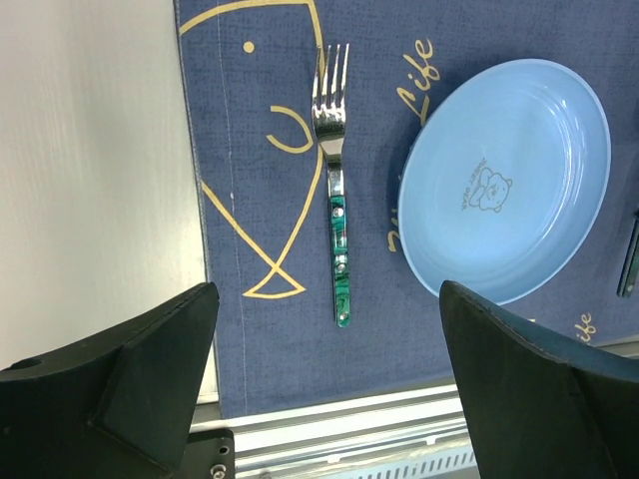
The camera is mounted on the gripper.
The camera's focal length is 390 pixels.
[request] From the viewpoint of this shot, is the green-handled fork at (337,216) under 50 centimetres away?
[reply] yep
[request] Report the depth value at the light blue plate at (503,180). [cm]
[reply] 32.8
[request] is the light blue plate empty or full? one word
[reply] Empty
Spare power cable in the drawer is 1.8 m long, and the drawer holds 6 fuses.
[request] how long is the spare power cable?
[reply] The spare power cable is 1.8 m long.
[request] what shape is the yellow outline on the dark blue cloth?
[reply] It's the shape of a fish.
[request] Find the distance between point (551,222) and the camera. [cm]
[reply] 35.5
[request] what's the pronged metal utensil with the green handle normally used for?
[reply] It's used for picking up and eating food.
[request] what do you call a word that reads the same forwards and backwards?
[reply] A palindrome
